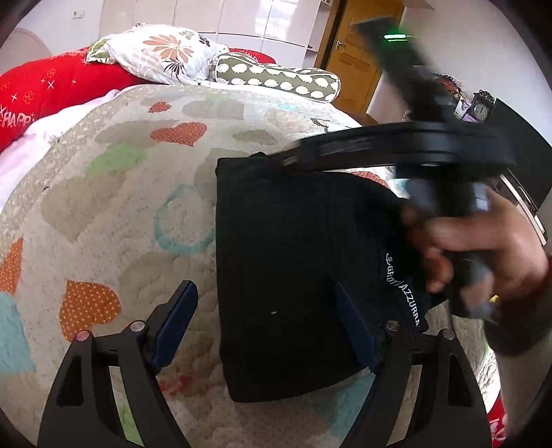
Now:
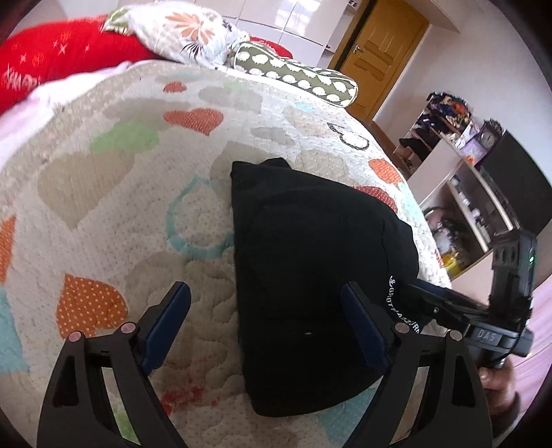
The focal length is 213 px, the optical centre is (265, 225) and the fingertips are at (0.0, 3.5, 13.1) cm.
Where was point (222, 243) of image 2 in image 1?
[206, 239]
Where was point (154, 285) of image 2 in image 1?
[143, 282]
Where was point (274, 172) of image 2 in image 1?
[255, 165]
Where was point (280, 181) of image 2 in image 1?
[261, 173]
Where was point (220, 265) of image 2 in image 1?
[204, 259]
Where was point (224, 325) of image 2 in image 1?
[209, 314]
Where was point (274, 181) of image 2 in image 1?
[255, 174]
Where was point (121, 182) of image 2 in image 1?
[113, 197]
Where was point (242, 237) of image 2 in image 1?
[223, 232]
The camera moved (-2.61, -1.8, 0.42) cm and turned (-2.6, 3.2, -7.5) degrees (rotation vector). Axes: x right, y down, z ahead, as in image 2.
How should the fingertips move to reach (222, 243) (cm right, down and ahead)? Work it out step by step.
Match in image 1: (206, 239)
Lens distortion: small
Corrected for the turn = (206, 239) rotated by (2.6, -3.2, 7.5) degrees = (192, 221)
Disparity in x = 192 - 222 = -30 px
Pixels from centre = 192 - 265 = -73 px
Depth = (focal length * move right - pixels from centre * move ahead) / disparity = (213 * (-2.61) - (-73) * 0.42) / (-30) = (-555.93 - (-30.66)) / (-30) = -525.27 / (-30) = 17.5 cm
Right of the camera = (x - centre x) * depth / focal length = (222 - 265) * 17.5 / 213 = -3.5 cm
Down from the camera = (y - centre y) * depth / focal length = (243 - 225) * 17.5 / 213 = 1.5 cm
Offset = (right, down, depth) - fingertips = (-3.5, 1.5, 17.5) - (0.0, 3.5, 13.1) = (-3.5, -2.0, 4.4) cm
Between the fingers? no
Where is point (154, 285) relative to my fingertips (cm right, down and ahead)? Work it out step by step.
Match in image 1: (143, 282)
Lens distortion: too large to triangulate
Estimated depth ~ 13.1 cm
Right of the camera ~ -7.9 cm
Down from the camera ~ 4.2 cm
Offset = (right, down, depth) - fingertips = (-7.9, 4.2, 13.1) - (0.0, 3.5, 13.1) = (-7.9, 0.7, 0.0) cm
Between the fingers? no
